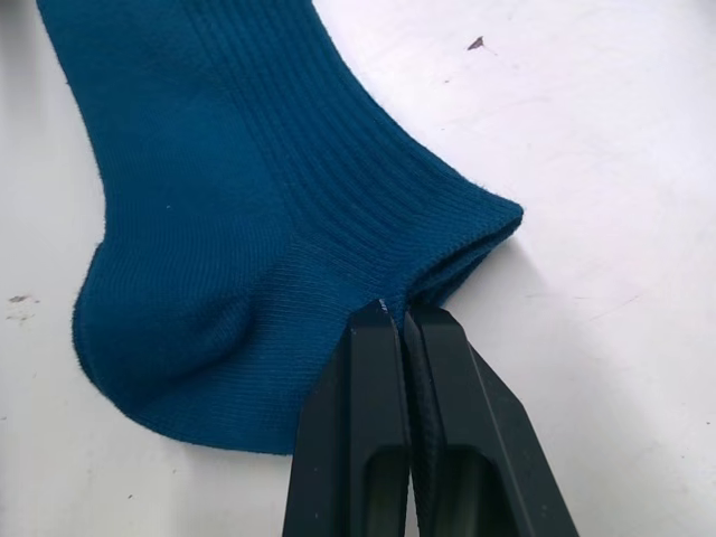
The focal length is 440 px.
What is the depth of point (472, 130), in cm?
12.4
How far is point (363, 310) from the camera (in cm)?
8.5
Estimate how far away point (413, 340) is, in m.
0.075
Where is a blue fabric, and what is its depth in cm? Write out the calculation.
Pixel: (274, 206)
Endpoints: (74, 324), (337, 53)
Apparent size = √((337 − 74)² + (324 − 53)²) = 378 px
Real size ≈ 10.4 cm
Distance from the camera = focal length × real size / apparent size = 440 × 10.4 / 378 = 12.1 cm
